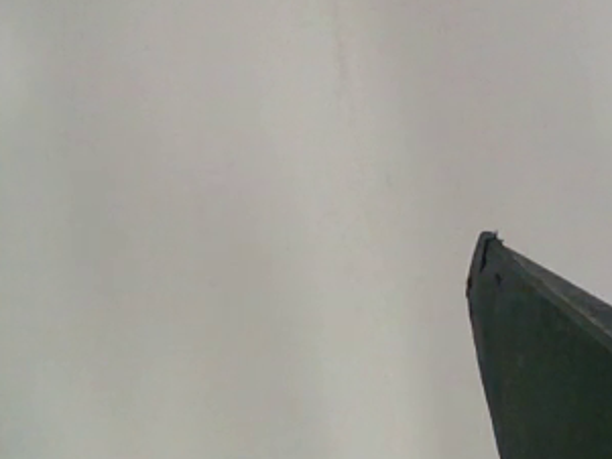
Q: Please report the distance between the lens and the surface at (96, 403). Answer in a sentence.
A: From where the picture was taken, the surface at (96, 403) is about 18.0 inches away.
Q: depth from camera for the surface at (332, 33)
Tell me briefly.
A: The surface at (332, 33) is at a depth of 20.0 inches.
Q: Quick one: depth of the surface at (403, 423)? Answer in a sentence.
A: The surface at (403, 423) has a depth from the camera of 18.3 inches.
Q: How far apart are the surface at (96, 403) and the surface at (82, 187) in real space, point to point? Answer in a sentence.
A: In the real scene, the surface at (96, 403) and the surface at (82, 187) are separated by 4.6 inches, point to point.
Q: Distance from the surface at (332, 33) to the surface at (306, 417)? Answer in a sentence.
A: The real-world distance between the surface at (306, 417) and the surface at (332, 33) is approximately 8.5 inches.
